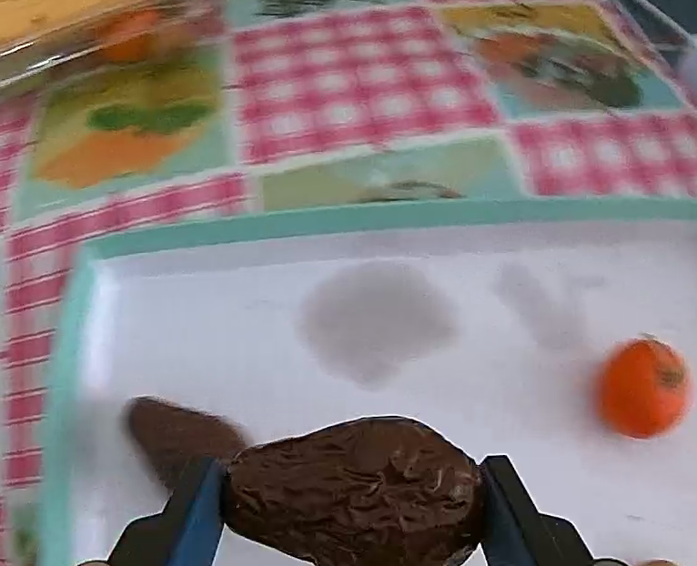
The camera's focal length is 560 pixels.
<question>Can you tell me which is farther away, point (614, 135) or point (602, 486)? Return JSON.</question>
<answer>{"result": "point (614, 135)"}</answer>
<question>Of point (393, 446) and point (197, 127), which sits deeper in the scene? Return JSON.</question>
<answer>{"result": "point (197, 127)"}</answer>
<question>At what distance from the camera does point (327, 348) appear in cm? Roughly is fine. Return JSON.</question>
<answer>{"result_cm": 21}</answer>
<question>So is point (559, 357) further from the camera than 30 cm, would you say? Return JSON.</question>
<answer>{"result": false}</answer>
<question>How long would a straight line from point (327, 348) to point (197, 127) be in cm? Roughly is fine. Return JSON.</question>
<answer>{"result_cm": 13}</answer>
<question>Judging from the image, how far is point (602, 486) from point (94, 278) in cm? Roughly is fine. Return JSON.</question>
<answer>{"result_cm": 21}</answer>
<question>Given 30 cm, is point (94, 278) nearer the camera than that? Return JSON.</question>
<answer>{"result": true}</answer>
